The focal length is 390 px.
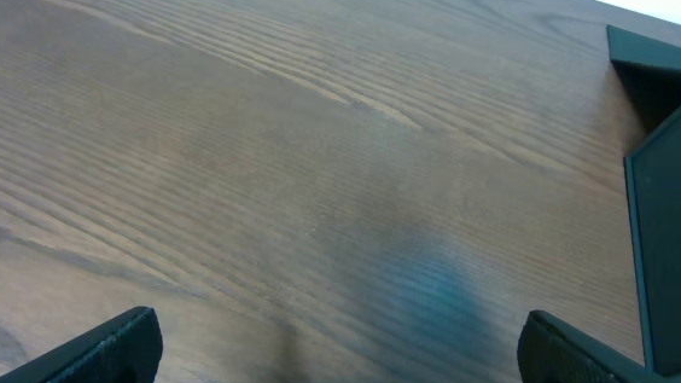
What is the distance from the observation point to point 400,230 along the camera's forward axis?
24.9 centimetres

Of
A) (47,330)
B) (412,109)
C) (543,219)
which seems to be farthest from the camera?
(412,109)

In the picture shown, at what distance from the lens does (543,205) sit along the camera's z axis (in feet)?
0.910

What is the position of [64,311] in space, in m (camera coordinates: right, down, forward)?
(-0.138, 0.060, 0.192)

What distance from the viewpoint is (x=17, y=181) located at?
0.757ft

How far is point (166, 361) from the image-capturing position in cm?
18.5

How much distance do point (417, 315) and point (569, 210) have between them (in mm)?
146

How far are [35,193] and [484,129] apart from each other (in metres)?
0.315

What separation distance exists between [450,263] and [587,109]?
229 millimetres

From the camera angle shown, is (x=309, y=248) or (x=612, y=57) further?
(x=612, y=57)

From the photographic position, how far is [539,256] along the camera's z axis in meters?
0.251

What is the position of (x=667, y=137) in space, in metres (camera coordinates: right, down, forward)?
(0.234, -0.039, 0.280)

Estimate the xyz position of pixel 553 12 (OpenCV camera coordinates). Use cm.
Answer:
(25.2, -21.2, 46.2)

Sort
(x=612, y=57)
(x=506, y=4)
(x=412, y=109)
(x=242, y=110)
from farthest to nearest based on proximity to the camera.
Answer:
1. (x=506, y=4)
2. (x=612, y=57)
3. (x=412, y=109)
4. (x=242, y=110)

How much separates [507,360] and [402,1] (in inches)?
14.59

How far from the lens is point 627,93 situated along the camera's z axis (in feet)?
1.246

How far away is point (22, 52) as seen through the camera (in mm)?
298

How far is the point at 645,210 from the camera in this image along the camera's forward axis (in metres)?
0.272

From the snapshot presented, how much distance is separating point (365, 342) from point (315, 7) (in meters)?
0.328

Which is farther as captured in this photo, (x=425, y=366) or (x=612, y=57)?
(x=612, y=57)

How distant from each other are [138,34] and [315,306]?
0.279m

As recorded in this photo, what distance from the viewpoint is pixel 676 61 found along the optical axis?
428mm

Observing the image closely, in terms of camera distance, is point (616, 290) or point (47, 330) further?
point (616, 290)
